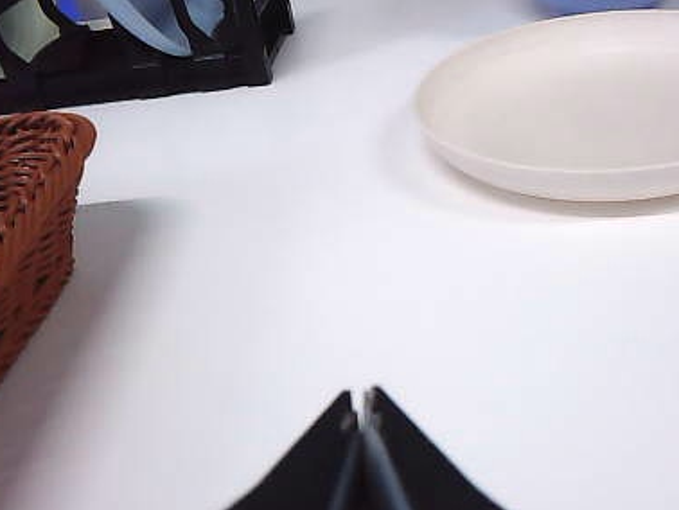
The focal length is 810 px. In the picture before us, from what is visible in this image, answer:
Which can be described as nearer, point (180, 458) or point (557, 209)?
point (180, 458)

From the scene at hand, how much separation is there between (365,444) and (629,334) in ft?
0.68

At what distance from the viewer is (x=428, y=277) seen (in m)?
0.34

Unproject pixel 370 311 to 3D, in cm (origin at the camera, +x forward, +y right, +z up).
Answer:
(33.2, 1.3, -2.3)

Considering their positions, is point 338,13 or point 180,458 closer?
point 180,458

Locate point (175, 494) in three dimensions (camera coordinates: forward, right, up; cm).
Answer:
(26.9, -5.4, -7.9)

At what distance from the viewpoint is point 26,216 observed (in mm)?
314

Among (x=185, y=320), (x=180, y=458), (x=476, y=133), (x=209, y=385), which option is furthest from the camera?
(x=476, y=133)

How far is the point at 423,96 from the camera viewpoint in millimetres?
444

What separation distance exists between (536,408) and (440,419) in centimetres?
3.2

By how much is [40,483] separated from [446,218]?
0.677 ft

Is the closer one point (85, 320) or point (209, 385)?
point (209, 385)

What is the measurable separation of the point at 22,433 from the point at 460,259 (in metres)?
0.19

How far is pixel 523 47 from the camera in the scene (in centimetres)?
48.7

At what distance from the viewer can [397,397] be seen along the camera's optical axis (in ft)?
0.94

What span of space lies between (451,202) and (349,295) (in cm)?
8.3

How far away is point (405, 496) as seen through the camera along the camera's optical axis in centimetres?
9.4

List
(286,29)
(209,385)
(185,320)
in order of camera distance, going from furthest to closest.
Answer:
(286,29) → (185,320) → (209,385)

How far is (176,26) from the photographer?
0.58m

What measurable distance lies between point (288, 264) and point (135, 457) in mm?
119

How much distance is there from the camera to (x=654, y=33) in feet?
1.54

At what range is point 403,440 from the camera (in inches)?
4.30

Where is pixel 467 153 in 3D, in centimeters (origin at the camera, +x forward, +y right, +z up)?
(37.5, 6.0, 4.7)
